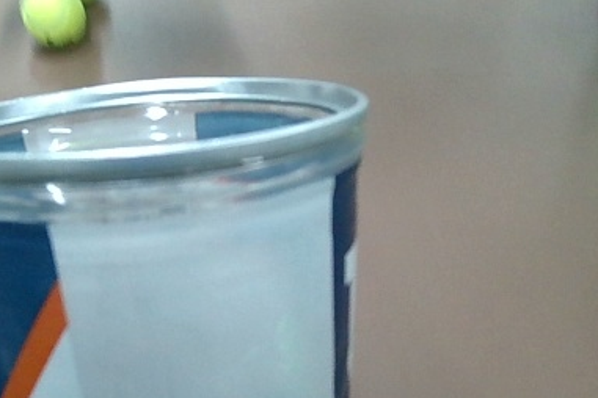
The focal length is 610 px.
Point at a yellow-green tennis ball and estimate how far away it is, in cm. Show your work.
Pixel: (52, 8)
Edge pixels: (21, 11), (83, 11)
Size in the image = 83 - 21 = 62 px
Physical size ≈ 6.8 cm
Distance from the camera = focal length × physical size / size in the image = 610 × 6.8 / 62 = 66.9 cm
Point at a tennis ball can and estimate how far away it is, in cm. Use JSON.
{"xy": [142, 243], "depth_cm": 7.3}
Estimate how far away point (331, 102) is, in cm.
12.6
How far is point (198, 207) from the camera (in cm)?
7.3
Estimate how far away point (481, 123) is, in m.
0.574
